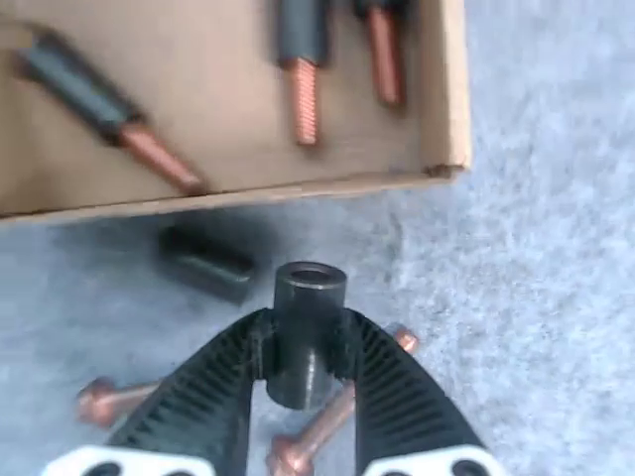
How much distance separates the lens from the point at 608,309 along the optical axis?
151mm

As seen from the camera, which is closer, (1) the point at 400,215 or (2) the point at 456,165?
(2) the point at 456,165

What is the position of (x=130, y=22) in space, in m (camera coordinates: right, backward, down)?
(-0.067, -0.152, -0.073)

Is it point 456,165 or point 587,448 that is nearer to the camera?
point 456,165

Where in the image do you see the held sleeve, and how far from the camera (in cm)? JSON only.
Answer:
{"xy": [310, 288], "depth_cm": 11.0}

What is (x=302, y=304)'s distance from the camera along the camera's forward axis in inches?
4.38

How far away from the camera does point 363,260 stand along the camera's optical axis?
0.524 ft

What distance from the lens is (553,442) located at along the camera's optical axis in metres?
0.162

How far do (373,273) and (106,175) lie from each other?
104 mm

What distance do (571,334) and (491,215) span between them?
0.050 meters

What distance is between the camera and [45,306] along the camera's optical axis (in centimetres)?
18.1

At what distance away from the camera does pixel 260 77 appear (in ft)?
0.493

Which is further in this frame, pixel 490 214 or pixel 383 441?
pixel 490 214

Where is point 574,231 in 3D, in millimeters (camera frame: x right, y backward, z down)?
(81, -148, -2)

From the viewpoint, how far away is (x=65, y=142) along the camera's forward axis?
0.536 ft

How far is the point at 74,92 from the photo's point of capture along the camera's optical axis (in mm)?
143

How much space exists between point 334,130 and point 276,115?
21mm

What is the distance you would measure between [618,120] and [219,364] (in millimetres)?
137
